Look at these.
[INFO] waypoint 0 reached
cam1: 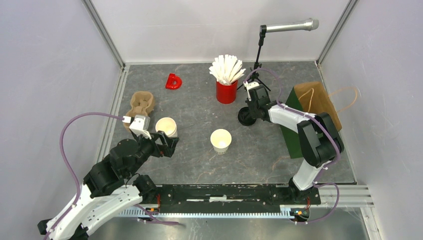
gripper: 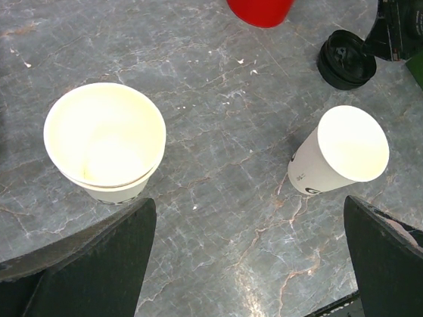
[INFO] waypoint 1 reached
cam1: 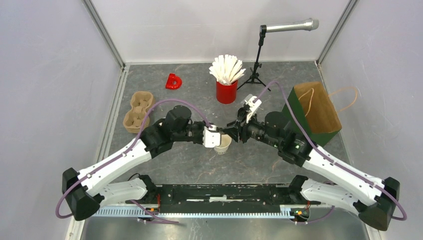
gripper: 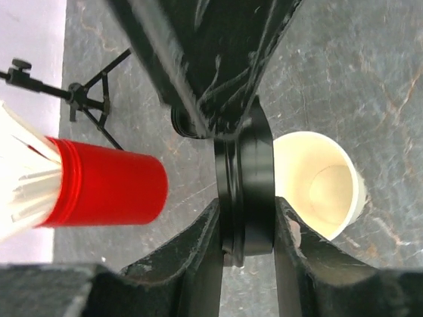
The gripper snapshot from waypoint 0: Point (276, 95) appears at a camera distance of 19 inches.
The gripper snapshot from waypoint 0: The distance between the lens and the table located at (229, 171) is 16 inches.
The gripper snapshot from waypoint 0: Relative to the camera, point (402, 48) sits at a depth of 16 inches.
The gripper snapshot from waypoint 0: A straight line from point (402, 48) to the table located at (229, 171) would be 11 inches long.
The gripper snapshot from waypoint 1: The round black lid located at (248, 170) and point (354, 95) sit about 10 inches from each other.
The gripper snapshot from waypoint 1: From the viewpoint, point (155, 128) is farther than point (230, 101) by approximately 16 inches.
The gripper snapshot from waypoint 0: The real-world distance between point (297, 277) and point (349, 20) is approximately 18 inches.
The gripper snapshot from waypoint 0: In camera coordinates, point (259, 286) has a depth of 15 inches.
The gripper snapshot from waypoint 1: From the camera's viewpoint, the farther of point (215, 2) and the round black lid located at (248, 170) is the round black lid located at (248, 170).
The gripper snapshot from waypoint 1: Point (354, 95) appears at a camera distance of 13 inches.
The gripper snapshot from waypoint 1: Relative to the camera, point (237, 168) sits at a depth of 5 inches.
